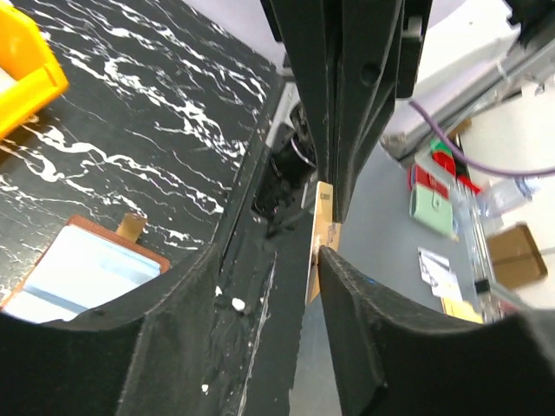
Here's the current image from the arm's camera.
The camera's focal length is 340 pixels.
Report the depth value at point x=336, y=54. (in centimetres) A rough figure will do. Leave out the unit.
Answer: 15
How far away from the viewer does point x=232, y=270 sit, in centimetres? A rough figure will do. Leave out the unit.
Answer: 40
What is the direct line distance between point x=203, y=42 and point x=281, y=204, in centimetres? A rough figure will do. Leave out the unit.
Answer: 32
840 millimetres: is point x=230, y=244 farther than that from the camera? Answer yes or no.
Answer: no
